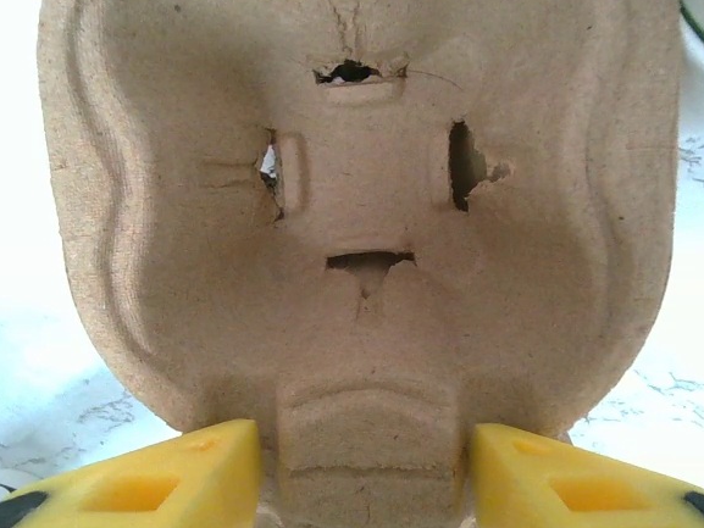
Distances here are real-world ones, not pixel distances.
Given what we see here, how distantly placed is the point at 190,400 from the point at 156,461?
0.068 ft

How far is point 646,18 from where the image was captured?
0.262ft

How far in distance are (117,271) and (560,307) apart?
0.280 ft

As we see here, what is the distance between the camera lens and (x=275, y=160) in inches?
5.12

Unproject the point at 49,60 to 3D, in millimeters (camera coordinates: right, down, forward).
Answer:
(-51, -34, 81)

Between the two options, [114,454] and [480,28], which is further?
[114,454]

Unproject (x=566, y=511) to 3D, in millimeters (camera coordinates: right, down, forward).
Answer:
(27, 31, 60)

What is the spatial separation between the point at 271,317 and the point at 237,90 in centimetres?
5.4

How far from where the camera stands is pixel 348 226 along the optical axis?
0.432 ft

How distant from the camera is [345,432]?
0.295 feet

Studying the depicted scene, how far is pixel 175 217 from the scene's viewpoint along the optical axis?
9.7 centimetres

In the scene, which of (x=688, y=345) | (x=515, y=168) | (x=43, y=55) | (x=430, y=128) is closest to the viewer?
(x=43, y=55)

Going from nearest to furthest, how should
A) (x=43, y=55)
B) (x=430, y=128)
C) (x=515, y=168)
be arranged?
(x=43, y=55) → (x=515, y=168) → (x=430, y=128)

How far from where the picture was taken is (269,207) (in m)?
0.129

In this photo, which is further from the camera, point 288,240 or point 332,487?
point 288,240

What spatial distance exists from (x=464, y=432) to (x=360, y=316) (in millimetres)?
34

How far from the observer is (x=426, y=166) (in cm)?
12.8

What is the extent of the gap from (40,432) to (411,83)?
0.198 meters

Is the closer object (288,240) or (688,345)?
(288,240)

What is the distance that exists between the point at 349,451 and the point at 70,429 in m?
0.161

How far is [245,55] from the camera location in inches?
4.22

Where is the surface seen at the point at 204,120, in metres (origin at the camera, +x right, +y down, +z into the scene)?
(-0.032, -0.032, 0.106)

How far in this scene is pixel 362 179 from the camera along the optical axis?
13.0 centimetres
